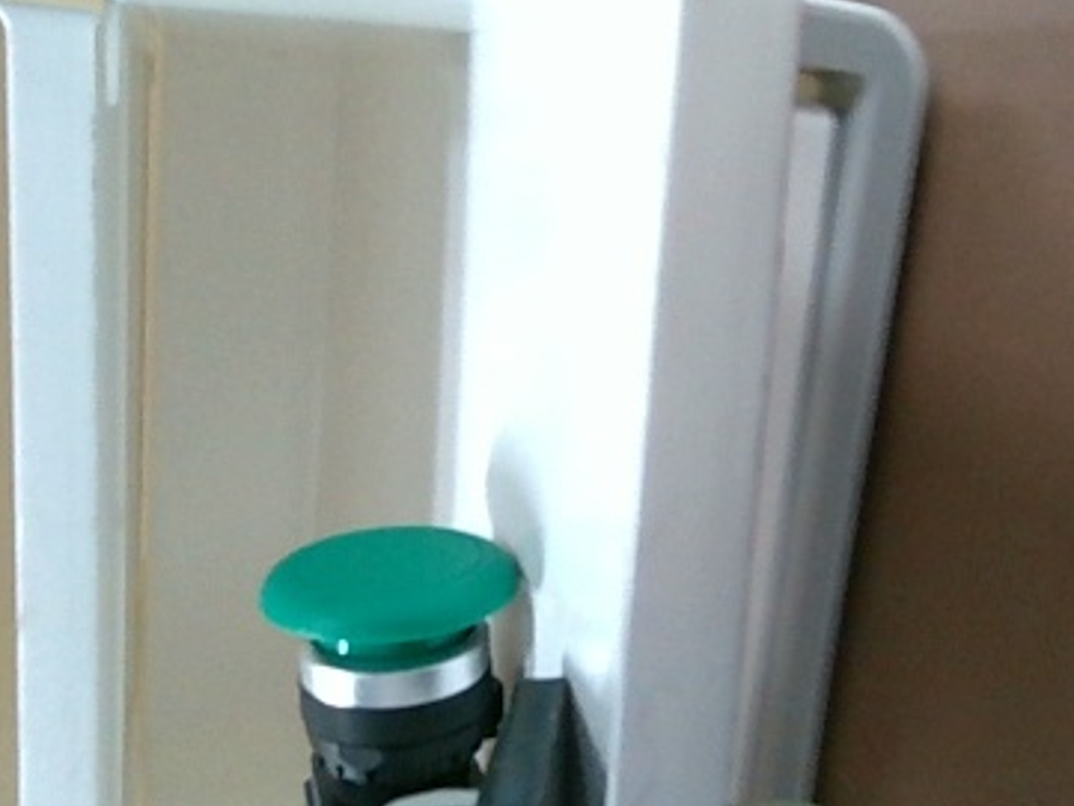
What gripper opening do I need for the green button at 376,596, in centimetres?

3.4 centimetres

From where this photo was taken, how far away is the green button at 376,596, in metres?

0.158 metres

